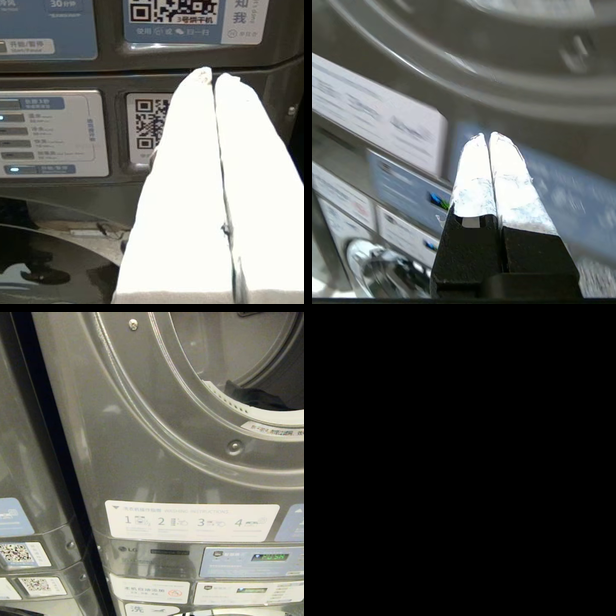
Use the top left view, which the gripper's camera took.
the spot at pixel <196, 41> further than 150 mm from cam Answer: yes
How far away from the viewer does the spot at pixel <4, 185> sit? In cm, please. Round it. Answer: 46 cm
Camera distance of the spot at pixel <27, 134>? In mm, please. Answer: 414 mm
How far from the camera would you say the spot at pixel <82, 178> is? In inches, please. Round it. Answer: 18 in
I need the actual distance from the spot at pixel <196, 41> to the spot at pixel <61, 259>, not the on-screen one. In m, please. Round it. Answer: 0.36 m
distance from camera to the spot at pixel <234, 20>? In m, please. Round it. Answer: 0.34 m
